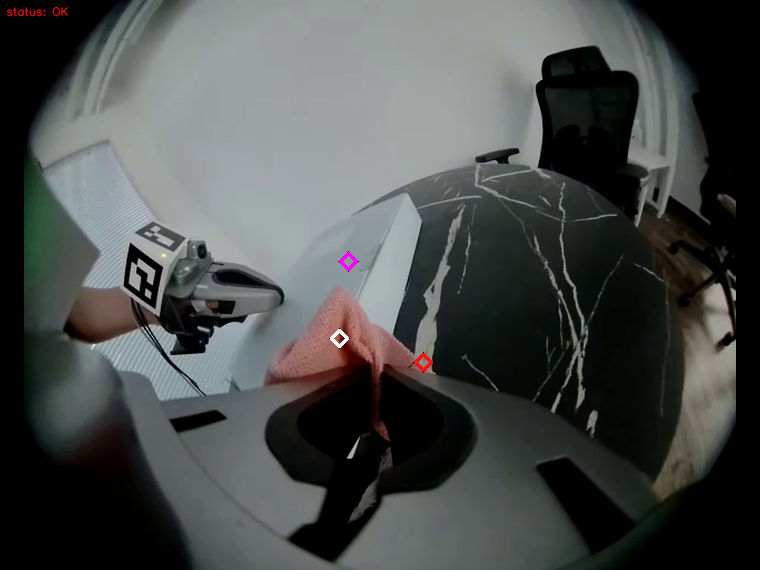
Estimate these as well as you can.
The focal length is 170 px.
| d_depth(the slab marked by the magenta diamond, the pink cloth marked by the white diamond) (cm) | 9 |
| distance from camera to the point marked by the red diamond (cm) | 12 |
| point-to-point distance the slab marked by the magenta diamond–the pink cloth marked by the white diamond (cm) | 11 |
